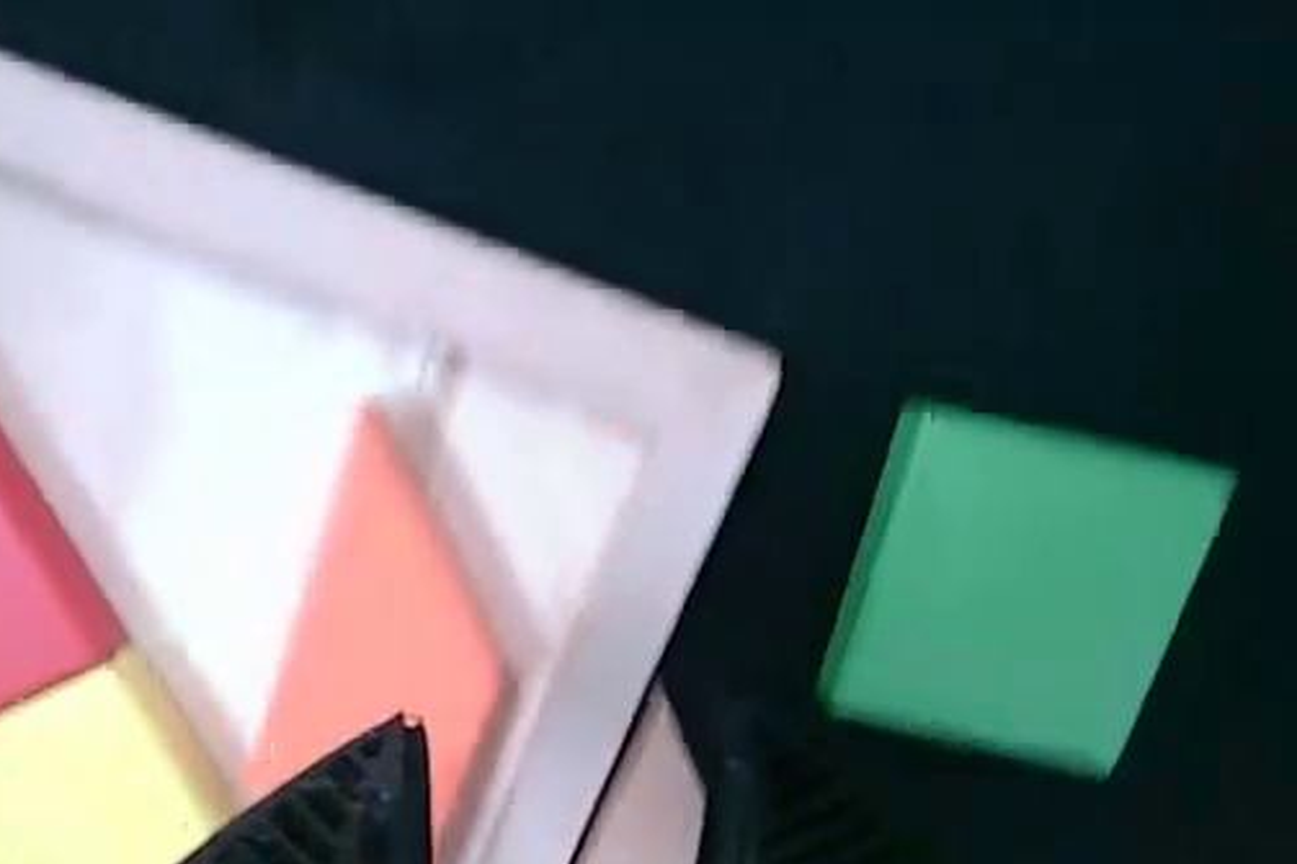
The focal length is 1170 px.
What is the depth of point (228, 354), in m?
0.135
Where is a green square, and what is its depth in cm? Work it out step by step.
Location: (1022, 581)
Edge pixels: (983, 750), (1065, 433)
Apparent size = sqrt((1065 - 983)**2 + (750 - 433)**2) = 327 px
Physical size ~ 3.8 cm
Distance = focal length * physical size / apparent size = 1170 * 3.8 / 327 = 13.6 cm
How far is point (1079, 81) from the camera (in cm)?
12.7
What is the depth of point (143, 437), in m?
0.139
